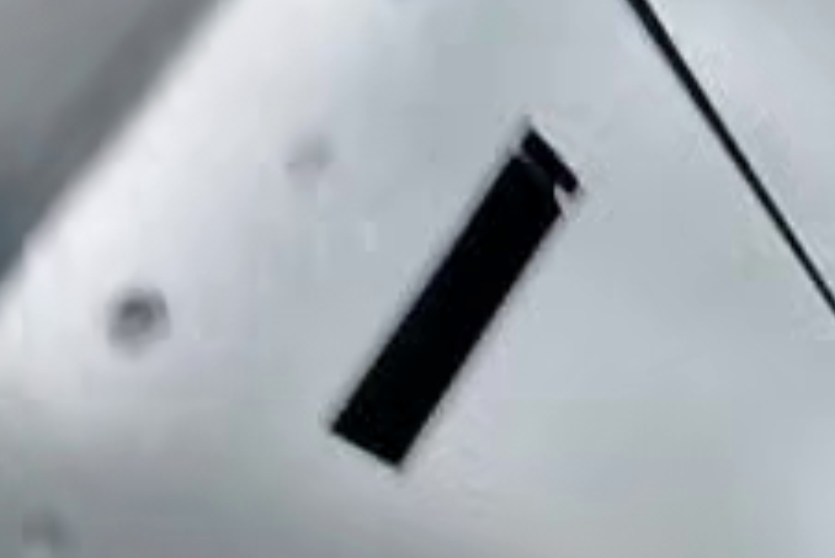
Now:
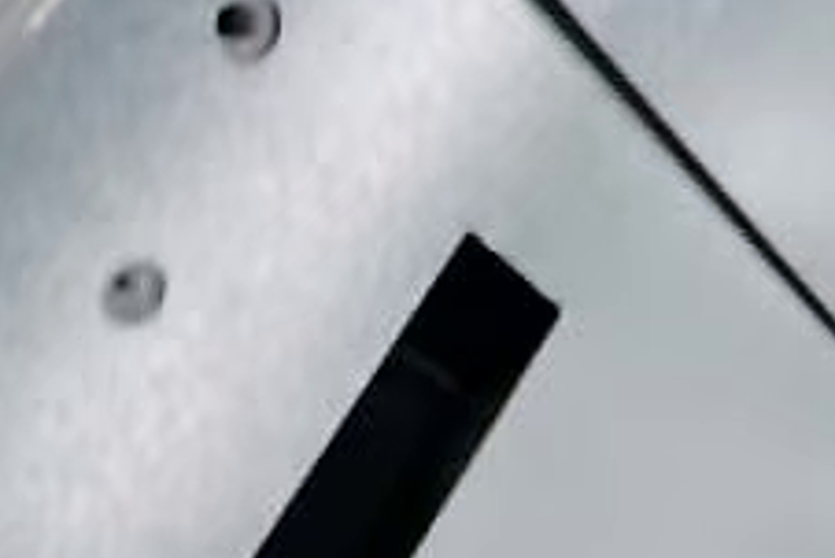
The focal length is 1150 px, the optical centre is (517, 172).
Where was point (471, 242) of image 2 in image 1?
[531, 132]
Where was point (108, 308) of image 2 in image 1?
[293, 174]
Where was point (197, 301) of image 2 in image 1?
[350, 170]
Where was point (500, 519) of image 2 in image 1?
[537, 345]
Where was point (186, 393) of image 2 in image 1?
[337, 241]
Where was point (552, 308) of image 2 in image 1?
[586, 185]
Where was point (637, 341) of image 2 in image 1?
[642, 213]
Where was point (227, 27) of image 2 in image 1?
out of view
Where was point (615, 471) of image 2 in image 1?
[618, 312]
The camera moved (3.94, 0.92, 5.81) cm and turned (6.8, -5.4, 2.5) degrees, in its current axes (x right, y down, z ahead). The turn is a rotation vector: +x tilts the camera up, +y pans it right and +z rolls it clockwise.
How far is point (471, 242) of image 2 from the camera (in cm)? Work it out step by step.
Same point in image 1: (531, 132)
Lens distortion: small
Without the rotation = (531, 132) rotated by (-6.8, 5.4, -2.5) degrees = (641, 266)
Shift in x = 641 - 471 = 170 px
Pixels from centre = 641 - 517 = 124 px
Depth = (focal length * move right - pixels from centre * move ahead) / shift = (1150 * 3.94 - 124 * 5.81) / 170 = (4531 - 720.44) / 170 = 3810.56 / 170 = 22.4 cm
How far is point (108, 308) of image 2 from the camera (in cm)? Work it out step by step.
Same point in image 1: (293, 174)
Lens distortion: small
Without the rotation = (293, 174) rotated by (-6.8, 5.4, -2.5) degrees = (406, 318)
Shift in x = 406 - 108 = 298 px
Pixels from centre = 406 - 517 = -111 px
Depth = (focal length * move right - pixels from centre * move ahead) / shift = (1150 * 3.94 - (-111) * 5.81) / 298 = (4531 - (-644.91)) / 298 = 5175.91 / 298 = 17.4 cm
